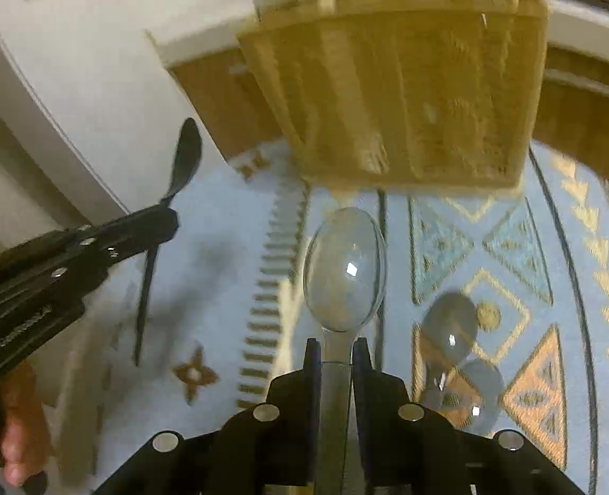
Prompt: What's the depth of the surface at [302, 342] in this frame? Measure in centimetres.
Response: 20.8 cm

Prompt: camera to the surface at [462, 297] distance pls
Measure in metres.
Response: 0.188 m

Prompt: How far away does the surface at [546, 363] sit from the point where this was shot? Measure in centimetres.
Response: 14.4 cm

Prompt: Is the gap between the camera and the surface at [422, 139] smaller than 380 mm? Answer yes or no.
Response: yes

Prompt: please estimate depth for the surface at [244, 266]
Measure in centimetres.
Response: 26.3 cm

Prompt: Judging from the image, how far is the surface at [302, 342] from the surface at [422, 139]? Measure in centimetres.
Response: 16.3 cm

